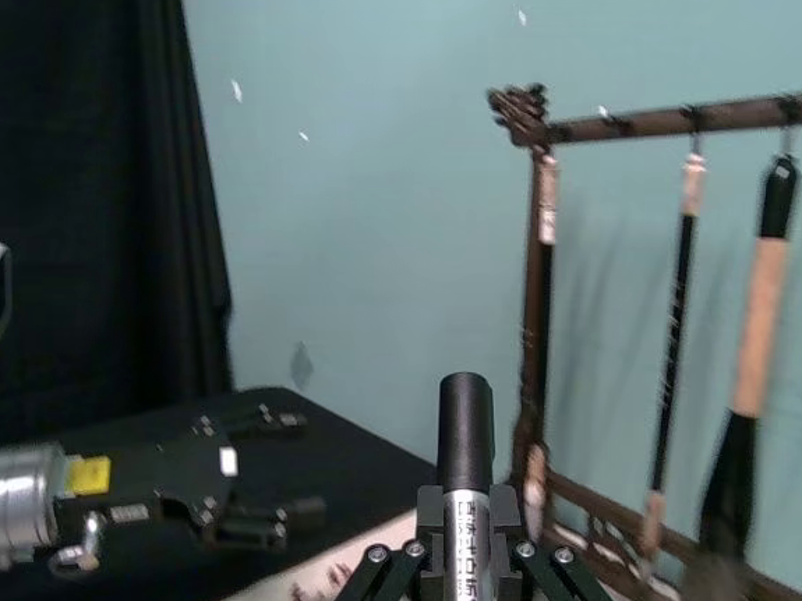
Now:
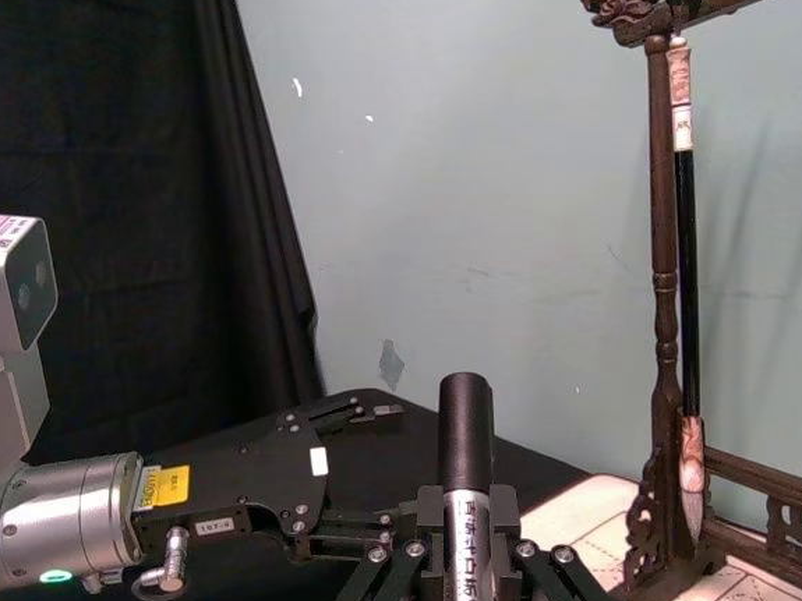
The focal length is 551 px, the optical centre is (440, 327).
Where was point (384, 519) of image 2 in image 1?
[280, 513]
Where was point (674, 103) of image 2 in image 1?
[544, 205]
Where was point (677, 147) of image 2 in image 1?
[543, 238]
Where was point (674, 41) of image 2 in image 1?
[548, 159]
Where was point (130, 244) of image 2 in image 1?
[45, 221]
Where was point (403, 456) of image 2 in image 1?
[305, 455]
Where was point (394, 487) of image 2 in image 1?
[293, 483]
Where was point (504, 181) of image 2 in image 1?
[420, 219]
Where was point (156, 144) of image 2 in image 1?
[83, 123]
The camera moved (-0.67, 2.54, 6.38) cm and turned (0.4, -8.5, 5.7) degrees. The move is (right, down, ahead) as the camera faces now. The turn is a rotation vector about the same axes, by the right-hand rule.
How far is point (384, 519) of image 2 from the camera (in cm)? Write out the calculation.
Same point in image 1: (280, 513)
Lens distortion: small
With the camera's turn undone = (280, 513) rotated by (-0.4, 8.5, -5.7) degrees = (384, 523)
Parallax in y = 523 − 519 = 4 px, too small to triangulate
Depth by eye ≈ 27.3 cm
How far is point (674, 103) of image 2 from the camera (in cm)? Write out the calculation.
Same point in image 1: (544, 205)
Lens distortion: small
With the camera's turn undone = (544, 205) rotated by (-0.4, 8.5, -5.7) degrees = (618, 190)
Parallax in y = 190 − 103 = 87 px
Pixels from centre = 190 − 327 = -137 px
Depth = (focal length × move down − pixels from centre × move ahead) / parallax = (551 × 2.54 − (-137) × 6.38) / 87 = (1399.54 − (-874.06)) / 87 = 2273.6 / 87 = 26.1 cm
